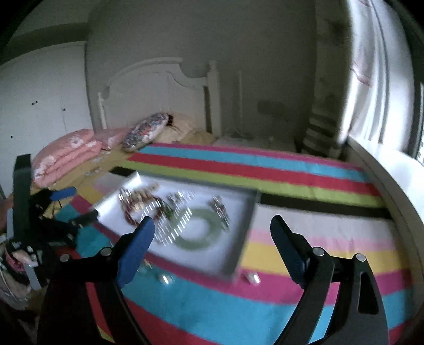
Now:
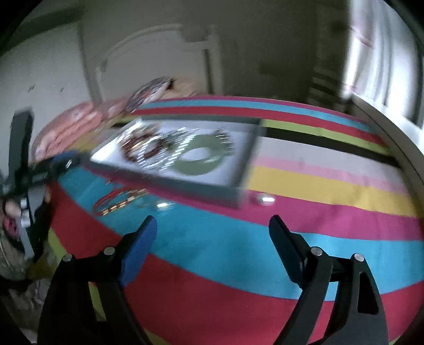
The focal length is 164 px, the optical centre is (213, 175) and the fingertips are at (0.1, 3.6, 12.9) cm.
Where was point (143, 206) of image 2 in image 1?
[147, 275]
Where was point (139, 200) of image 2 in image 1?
[143, 269]
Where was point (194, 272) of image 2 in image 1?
[194, 333]
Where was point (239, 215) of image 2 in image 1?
[233, 290]
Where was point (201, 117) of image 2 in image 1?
[199, 178]
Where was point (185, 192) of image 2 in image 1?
[185, 270]
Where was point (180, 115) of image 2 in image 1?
[179, 171]
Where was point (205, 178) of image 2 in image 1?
[203, 256]
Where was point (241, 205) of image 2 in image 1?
[234, 281]
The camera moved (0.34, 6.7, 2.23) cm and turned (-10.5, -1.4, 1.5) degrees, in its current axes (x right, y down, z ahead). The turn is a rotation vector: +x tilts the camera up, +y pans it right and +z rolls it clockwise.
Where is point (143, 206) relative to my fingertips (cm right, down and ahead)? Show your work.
In image 1: (147, 275)
Lens distortion: too large to triangulate
Depth ≈ 18.2 cm
Right of the camera ≈ -8.4 cm
Down from the camera ≈ 3.8 cm
From the fingertips = (right, down, depth) − fingertips = (-8.4, 3.8, 18.2) − (0.1, 3.6, 12.9) = (-8.5, 0.2, 5.3) cm
If I closed now, would that point be between the fingertips? no
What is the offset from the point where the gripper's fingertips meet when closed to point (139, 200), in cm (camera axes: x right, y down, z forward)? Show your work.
In image 1: (143, 269)
Lens distortion: too large to triangulate
Depth ≈ 18.9 cm
Right of the camera ≈ -9.2 cm
Down from the camera ≈ 3.2 cm
From the fingertips = (right, down, depth) − fingertips = (-9.2, 3.2, 18.9) − (0.1, 3.6, 12.9) = (-9.3, -0.4, 6.0) cm
If I closed now, would that point be between the fingertips? no
